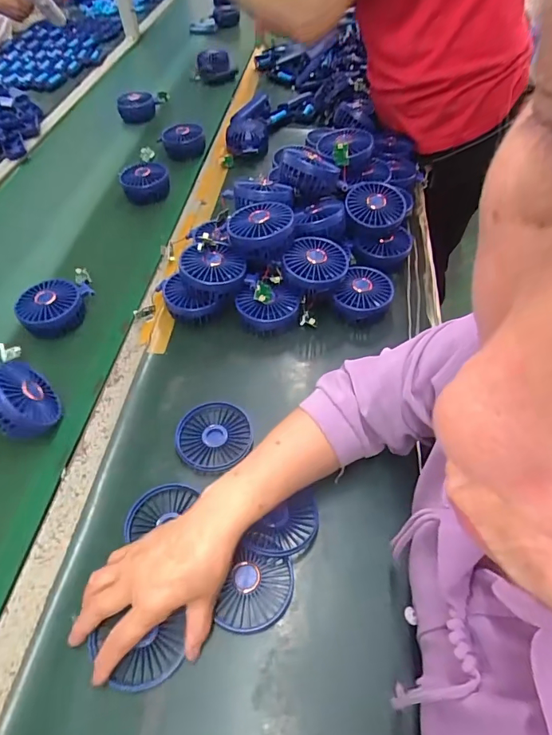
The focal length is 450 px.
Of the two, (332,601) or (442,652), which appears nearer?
(442,652)

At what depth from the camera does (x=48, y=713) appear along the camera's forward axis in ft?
1.187

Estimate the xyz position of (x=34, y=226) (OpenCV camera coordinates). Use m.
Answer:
(-0.531, -0.310, 0.983)

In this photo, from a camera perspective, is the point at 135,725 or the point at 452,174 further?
the point at 452,174

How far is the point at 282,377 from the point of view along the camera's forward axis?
1.910 feet

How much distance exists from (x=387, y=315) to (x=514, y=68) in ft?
1.636

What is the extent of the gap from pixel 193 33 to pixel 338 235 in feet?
3.766

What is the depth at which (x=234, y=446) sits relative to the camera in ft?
1.665

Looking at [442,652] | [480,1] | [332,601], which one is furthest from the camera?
[480,1]

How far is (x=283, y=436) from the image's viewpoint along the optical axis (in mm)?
433

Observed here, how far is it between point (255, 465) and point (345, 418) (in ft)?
0.329

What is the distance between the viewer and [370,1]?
2.309 feet

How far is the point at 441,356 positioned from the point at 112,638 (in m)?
0.341

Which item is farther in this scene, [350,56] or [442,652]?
[350,56]

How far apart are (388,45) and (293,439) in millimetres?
726

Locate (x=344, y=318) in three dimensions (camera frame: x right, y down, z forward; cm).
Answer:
(9.6, -6.9, 62.7)

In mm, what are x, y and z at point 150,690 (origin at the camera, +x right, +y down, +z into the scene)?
(-104, 268, 371)

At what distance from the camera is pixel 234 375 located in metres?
0.583

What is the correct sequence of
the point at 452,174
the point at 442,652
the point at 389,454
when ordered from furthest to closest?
the point at 452,174, the point at 389,454, the point at 442,652

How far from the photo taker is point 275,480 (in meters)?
0.405

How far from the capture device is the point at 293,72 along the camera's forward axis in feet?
3.766

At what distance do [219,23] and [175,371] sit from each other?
139.1 centimetres

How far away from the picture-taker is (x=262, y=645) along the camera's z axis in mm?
394
